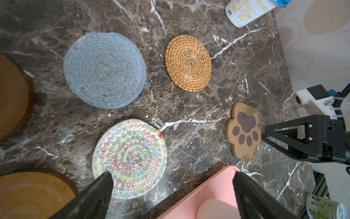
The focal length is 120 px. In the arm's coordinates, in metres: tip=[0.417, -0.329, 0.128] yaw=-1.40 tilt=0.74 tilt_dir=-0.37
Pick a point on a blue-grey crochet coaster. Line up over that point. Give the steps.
Blue-grey crochet coaster: pixel (104, 70)
Spot straight below the gripper: (144, 153)
Error right in the picture ≈ -0.062 m
Error up in the picture ≈ 0.113 m
Picture right, in the arm's axes = (cos(yaw), sin(yaw)) = (cos(-1.40), sin(-1.40)) = (0.170, -0.985)
Picture up, in the arm's axes = (-sin(yaw), cos(yaw)) = (0.985, 0.170)
Move = error right × picture right + error up × picture up = -0.062 × (0.170, -0.985) + 0.113 × (0.985, 0.170) = (0.101, 0.080) m
Target = tip + move = (0.417, -0.329) + (0.101, 0.080) = (0.518, -0.249) m
Distance to move = √(0.101² + 0.080²) = 0.129 m
Lined up already (within 0.02 m)? 0.129 ≥ 0.02, so no
